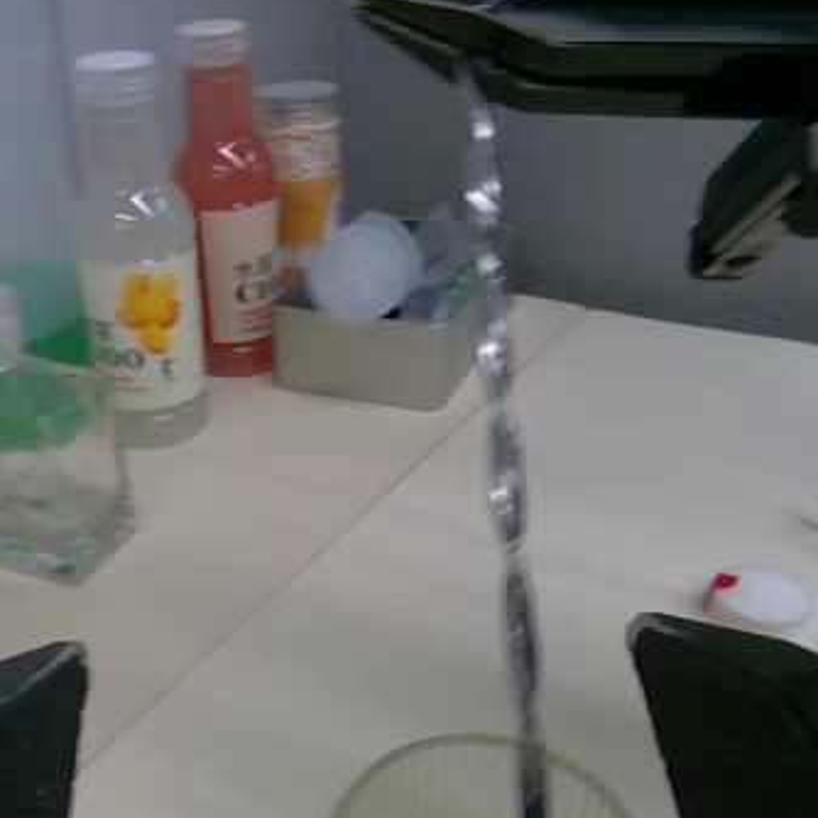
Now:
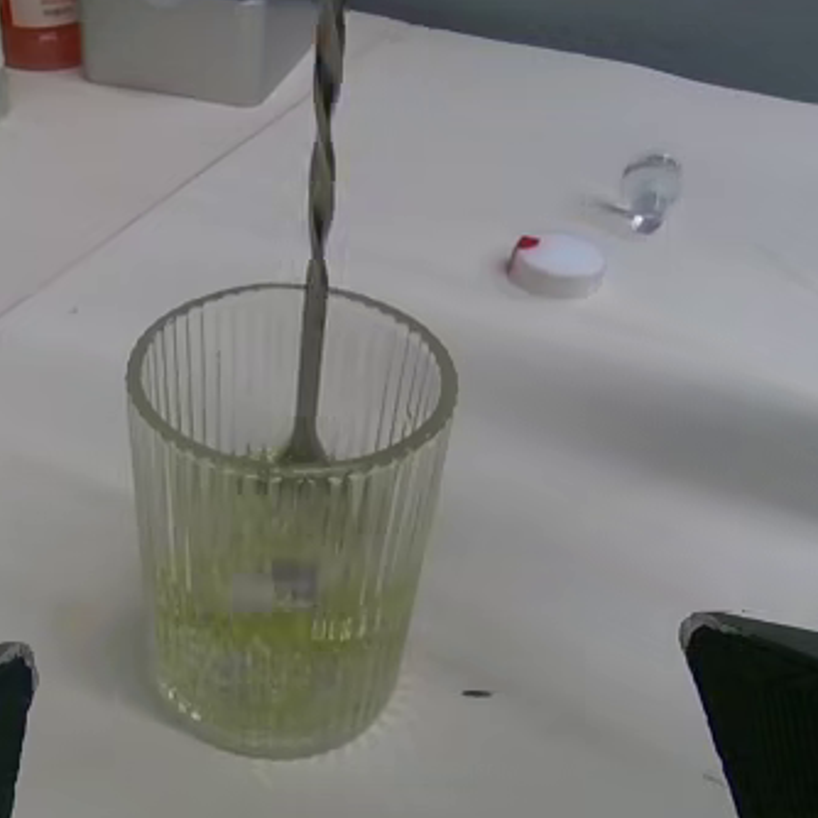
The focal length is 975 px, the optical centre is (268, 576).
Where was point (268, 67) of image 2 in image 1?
[449, 375]
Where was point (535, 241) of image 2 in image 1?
[733, 579]
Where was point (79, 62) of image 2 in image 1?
[272, 368]
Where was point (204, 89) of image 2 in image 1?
[389, 396]
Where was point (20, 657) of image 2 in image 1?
on the gripper
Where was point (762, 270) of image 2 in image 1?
out of view
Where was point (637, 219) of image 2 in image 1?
out of view
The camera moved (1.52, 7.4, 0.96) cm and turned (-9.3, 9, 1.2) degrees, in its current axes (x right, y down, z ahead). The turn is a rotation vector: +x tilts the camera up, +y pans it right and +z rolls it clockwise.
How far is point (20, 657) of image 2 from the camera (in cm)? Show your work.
Same point in image 1: it moves with the camera, so can't triangulate
Estimated depth ~ 9.6 cm
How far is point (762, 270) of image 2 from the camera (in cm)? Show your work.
Same point in image 1: out of view, so can't triangulate
Estimated depth ~ 42.4 cm
